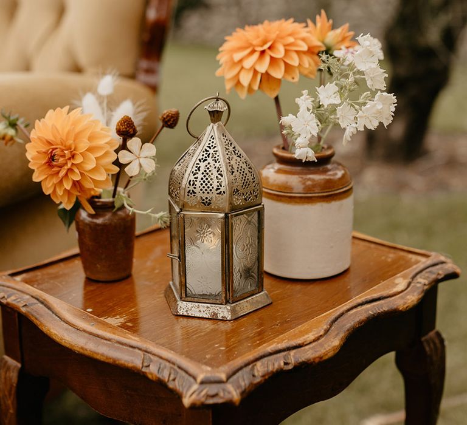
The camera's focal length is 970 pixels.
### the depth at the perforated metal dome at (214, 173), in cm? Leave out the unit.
92.7

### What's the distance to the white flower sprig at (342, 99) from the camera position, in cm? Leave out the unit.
97.9

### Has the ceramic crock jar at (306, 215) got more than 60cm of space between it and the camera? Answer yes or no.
yes

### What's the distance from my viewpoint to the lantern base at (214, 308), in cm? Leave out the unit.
96.1

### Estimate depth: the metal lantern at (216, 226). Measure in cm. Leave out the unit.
93.7

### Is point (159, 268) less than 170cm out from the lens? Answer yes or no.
yes

